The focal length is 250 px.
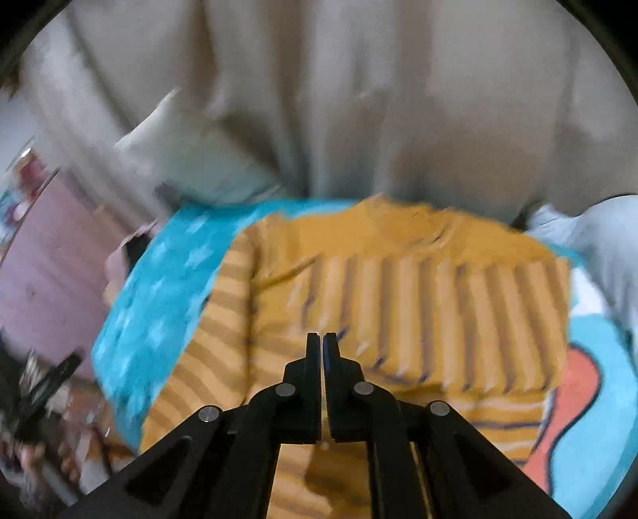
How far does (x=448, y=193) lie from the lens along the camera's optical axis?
295 mm

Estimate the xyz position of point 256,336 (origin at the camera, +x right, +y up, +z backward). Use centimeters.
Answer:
(-6.5, -6.7, -25.8)

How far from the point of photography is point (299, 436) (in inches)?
2.62

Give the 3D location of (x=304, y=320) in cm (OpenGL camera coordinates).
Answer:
(-1.2, -4.5, -24.4)

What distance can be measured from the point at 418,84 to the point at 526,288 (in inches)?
9.53

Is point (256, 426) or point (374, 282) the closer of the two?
point (256, 426)

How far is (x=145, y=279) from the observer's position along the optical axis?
41.5cm

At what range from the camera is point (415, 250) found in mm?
259

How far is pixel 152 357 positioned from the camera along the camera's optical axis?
302 mm

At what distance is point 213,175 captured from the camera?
349 mm

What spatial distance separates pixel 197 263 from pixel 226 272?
0.122 metres

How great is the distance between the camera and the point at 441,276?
22.9 centimetres

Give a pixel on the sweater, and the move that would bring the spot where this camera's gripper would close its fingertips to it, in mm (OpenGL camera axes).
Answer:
(419, 287), offset (102, 24, -102)

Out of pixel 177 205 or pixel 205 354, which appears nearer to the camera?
pixel 205 354

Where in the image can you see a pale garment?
[598,235]

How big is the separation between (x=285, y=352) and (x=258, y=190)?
0.295m

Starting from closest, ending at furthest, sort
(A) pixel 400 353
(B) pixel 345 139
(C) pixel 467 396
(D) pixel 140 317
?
1. (C) pixel 467 396
2. (A) pixel 400 353
3. (B) pixel 345 139
4. (D) pixel 140 317

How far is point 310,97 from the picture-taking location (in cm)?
25.7

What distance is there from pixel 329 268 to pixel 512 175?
26.6 cm
